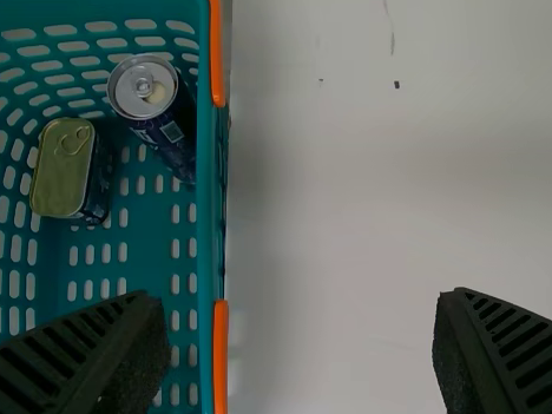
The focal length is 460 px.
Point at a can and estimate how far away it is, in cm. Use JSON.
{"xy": [149, 96], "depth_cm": 34.1}
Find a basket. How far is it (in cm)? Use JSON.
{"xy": [39, 48], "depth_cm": 38.8}
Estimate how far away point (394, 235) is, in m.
0.329
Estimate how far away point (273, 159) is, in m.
0.343
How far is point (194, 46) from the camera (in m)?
0.384
